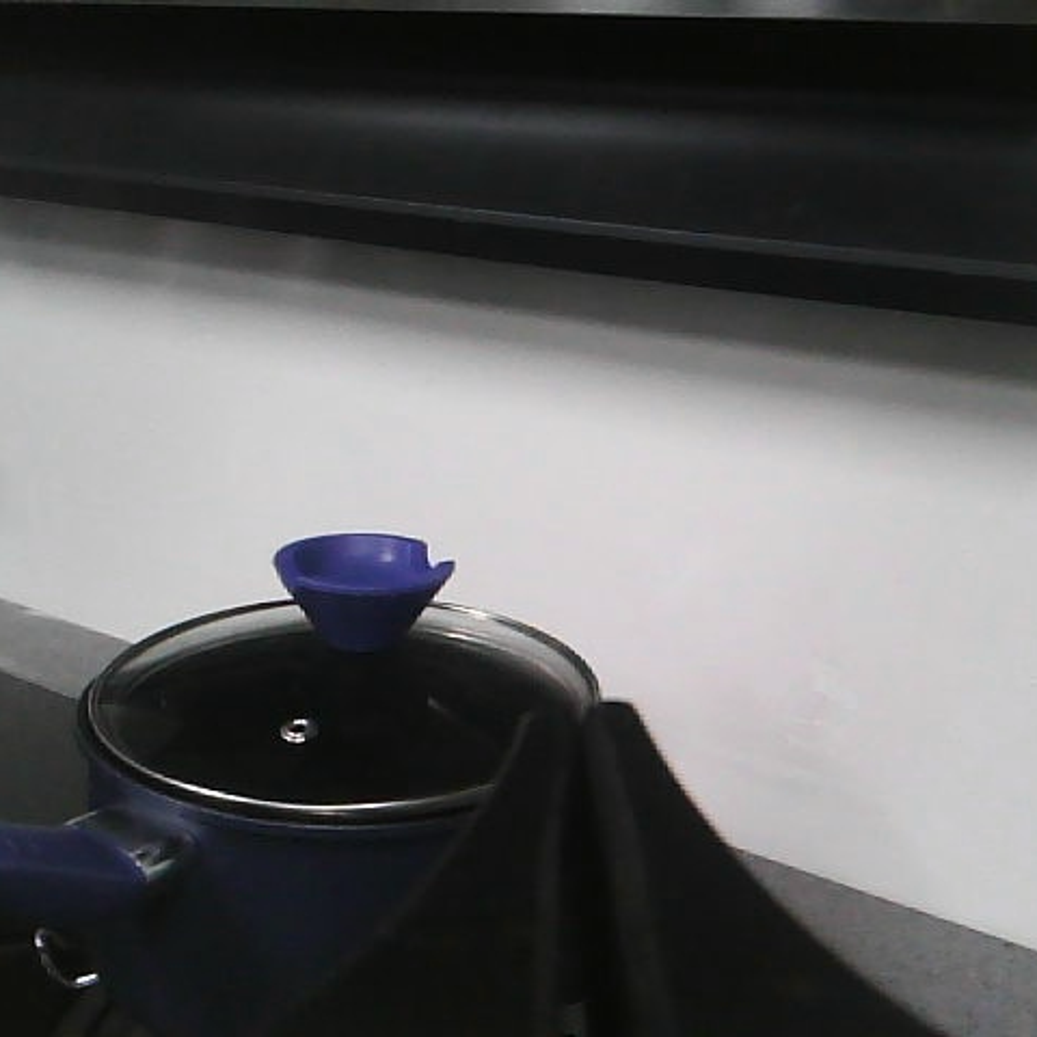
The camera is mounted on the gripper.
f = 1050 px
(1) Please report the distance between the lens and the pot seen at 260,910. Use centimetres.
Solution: ~29.5 centimetres.
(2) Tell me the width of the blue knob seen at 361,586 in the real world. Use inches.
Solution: ~1.9 inches.
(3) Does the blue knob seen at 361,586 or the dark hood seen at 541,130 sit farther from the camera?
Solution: The dark hood.
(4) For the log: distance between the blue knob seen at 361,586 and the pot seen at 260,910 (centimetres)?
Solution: ~11.7 centimetres.
